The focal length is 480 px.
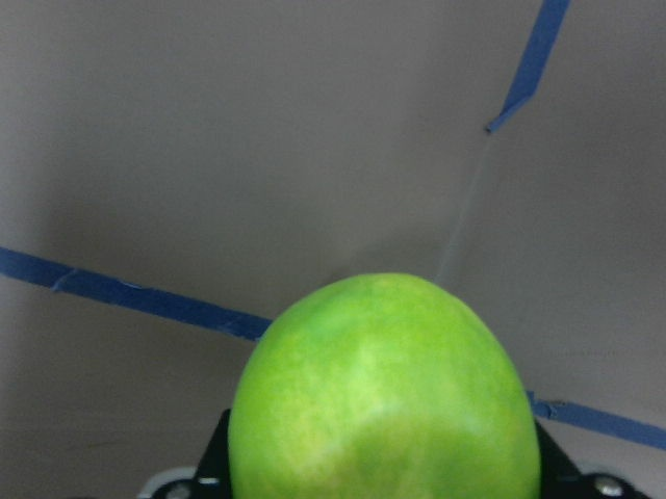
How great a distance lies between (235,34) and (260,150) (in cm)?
4.0

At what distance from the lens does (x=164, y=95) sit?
16.7 cm

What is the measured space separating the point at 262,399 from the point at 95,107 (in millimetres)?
114

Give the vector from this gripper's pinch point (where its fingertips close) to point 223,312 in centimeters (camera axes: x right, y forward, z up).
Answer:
(-5.5, 2.3, 3.4)

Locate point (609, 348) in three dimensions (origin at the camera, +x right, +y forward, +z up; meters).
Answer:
(0.115, 0.203, -0.041)

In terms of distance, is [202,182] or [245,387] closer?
[245,387]

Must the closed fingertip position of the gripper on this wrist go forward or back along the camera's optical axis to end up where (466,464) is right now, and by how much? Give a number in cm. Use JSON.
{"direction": "back", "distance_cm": 3.5}

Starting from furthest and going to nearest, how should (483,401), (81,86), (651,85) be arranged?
(651,85)
(81,86)
(483,401)

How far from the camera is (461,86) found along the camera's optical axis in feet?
0.580

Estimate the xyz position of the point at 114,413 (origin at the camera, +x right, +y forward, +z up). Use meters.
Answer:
(-0.085, 0.186, -0.062)

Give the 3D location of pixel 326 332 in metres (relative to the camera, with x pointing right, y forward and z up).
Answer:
(-0.003, 0.139, -0.023)

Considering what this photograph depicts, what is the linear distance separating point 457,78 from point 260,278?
10.3 cm

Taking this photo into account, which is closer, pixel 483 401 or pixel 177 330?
pixel 483 401

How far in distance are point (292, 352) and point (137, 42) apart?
11.7 centimetres

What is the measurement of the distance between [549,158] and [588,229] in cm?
3.3

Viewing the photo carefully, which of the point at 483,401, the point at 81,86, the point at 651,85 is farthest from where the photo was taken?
the point at 651,85

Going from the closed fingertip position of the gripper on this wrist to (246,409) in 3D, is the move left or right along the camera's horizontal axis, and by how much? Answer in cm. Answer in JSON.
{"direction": "left", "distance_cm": 3.8}

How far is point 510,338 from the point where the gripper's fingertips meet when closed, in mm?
73

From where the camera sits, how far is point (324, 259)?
0.601ft

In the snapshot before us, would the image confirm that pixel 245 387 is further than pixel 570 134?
No

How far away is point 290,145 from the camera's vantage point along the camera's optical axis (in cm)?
17.4

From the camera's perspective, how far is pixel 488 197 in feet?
0.609

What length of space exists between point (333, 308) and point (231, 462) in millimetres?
51

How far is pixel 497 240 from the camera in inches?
7.44

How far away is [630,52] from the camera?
181mm

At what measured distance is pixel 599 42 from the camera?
0.179m

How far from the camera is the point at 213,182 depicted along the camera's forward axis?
0.174 meters
